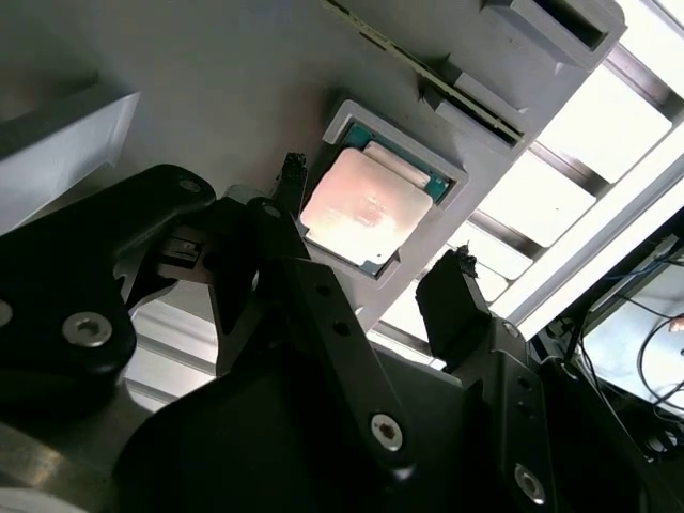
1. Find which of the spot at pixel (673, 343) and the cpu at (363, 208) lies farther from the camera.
The spot at pixel (673, 343)
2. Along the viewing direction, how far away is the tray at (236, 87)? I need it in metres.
About 0.158 metres
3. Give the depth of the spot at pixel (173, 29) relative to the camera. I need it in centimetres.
About 14.7 centimetres
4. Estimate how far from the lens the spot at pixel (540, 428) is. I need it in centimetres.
About 8.1 centimetres
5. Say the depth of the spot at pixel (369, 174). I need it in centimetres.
About 16.1 centimetres
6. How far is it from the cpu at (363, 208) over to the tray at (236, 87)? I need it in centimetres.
About 6.6 centimetres
